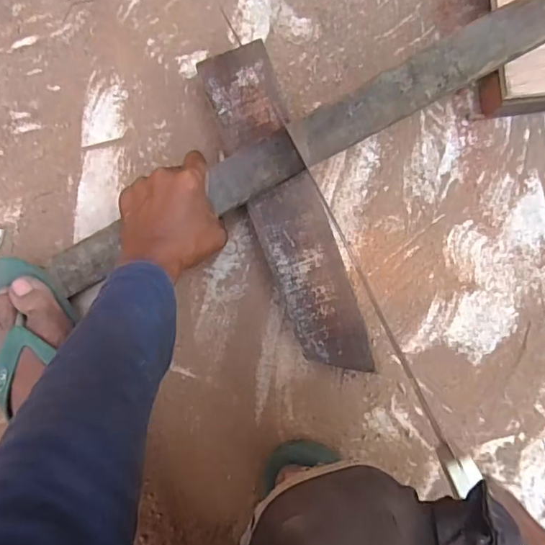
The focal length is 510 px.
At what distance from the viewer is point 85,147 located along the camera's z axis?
0.530 meters

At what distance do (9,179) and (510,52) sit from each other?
490 millimetres

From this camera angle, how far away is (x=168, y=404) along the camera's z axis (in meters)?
0.538

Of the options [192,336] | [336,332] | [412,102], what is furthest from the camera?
[192,336]

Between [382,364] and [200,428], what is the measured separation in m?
0.204

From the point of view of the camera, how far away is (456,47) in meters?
0.416

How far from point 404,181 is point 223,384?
28.8 centimetres

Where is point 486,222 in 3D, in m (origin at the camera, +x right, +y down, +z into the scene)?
(0.227, -0.054, 0.534)

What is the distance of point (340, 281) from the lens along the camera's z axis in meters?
0.484

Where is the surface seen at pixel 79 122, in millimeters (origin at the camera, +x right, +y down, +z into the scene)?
(-201, -157, 529)

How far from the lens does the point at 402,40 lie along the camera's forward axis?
528 millimetres

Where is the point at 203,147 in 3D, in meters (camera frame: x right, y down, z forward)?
(-0.072, -0.131, 0.529)

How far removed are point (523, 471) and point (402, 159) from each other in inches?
14.16

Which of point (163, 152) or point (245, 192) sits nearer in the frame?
point (245, 192)

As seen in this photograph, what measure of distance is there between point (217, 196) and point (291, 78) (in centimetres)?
16.6

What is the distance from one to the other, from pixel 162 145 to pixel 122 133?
4.3 cm

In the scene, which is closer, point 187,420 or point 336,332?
point 336,332

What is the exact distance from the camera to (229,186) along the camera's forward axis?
0.457 metres

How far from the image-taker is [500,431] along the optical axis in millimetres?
544

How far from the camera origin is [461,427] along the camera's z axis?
54.5cm

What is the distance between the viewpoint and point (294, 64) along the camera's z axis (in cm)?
52.6

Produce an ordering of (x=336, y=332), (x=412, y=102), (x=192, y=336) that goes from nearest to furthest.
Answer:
(x=412, y=102), (x=336, y=332), (x=192, y=336)

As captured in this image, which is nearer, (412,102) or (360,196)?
(412,102)
